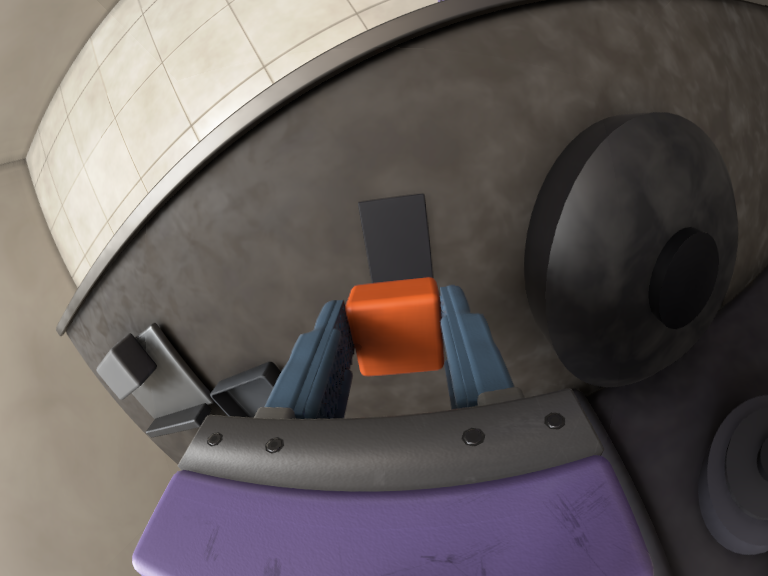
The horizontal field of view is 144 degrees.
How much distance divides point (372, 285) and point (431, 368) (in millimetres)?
54

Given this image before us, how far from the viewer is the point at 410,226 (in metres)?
0.249

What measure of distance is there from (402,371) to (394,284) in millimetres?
46

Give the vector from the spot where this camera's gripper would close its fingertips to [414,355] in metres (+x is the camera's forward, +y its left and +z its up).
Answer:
(0.000, -0.010, -0.019)

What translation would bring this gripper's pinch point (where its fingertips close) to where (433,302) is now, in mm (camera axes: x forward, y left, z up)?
(-13, -17, 8)

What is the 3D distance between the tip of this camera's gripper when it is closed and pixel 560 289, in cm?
14.1

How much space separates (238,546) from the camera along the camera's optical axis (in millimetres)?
36

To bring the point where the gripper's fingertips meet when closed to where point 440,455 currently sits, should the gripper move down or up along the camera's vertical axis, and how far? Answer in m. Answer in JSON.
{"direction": "down", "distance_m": 0.017}

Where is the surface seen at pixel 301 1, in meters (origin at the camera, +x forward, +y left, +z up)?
(0.580, 0.236, 0.819)

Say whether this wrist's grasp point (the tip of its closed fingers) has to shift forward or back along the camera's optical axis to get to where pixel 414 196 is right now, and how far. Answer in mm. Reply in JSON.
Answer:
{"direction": "forward", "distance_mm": 85}

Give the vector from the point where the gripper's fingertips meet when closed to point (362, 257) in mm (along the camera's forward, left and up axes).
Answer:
(112, 24, 41)

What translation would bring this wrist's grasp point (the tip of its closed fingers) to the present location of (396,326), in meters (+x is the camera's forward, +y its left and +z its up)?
(-0.007, 0.000, -0.004)

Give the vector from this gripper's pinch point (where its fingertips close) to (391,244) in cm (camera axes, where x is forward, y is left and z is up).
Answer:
(10.3, -0.1, 5.1)

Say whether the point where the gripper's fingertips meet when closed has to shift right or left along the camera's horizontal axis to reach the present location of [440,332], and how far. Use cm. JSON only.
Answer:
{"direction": "right", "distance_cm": 2.2}

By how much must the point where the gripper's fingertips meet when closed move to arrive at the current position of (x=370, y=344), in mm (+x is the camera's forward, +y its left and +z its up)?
(-1, 13, -13)

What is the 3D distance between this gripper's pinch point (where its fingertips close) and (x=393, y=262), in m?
0.116

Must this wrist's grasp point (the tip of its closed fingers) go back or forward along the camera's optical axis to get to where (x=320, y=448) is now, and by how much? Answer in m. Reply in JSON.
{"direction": "back", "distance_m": 0.095}

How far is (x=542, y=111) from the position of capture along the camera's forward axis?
20.2 centimetres

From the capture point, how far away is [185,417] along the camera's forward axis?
32.2cm

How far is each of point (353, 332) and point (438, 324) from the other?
0.042 m
